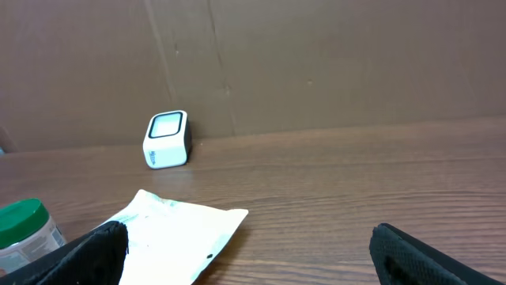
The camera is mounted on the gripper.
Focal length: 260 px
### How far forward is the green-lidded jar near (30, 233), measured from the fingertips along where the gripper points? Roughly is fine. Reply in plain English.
17 cm from the fingertips.

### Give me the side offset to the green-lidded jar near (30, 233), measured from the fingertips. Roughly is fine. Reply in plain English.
It comes to 28 cm to the left.

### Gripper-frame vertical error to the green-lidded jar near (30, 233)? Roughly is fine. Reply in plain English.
You'd move 16 cm down.

